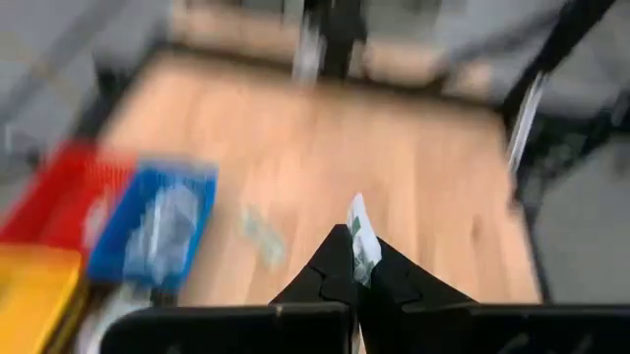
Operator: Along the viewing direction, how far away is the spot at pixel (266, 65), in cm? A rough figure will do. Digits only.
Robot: 64
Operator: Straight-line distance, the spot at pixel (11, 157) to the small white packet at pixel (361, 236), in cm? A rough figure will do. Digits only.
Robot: 180
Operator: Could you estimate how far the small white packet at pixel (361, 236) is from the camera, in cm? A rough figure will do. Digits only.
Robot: 9
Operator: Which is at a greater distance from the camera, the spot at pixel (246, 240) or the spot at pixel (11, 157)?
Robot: spot at pixel (11, 157)
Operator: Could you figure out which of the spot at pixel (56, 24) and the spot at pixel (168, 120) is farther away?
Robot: spot at pixel (56, 24)
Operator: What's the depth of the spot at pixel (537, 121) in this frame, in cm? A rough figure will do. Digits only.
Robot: 65
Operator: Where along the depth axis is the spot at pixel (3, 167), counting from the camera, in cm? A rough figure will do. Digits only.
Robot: 131
